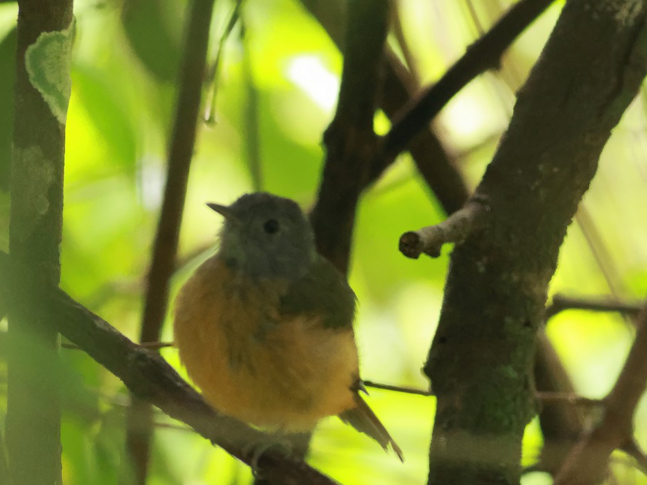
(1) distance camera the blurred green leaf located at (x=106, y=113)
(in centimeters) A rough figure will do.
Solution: Roughly 64 cm.
